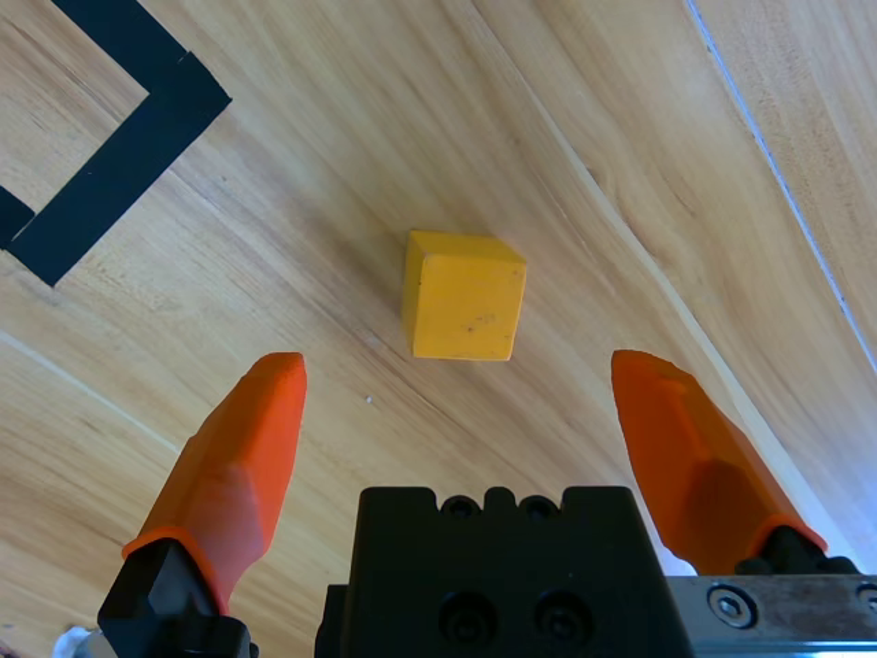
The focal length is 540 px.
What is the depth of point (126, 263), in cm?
20.9
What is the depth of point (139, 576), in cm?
8.0
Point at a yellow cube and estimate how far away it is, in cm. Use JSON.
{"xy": [465, 294], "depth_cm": 19.8}
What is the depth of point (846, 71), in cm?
22.9
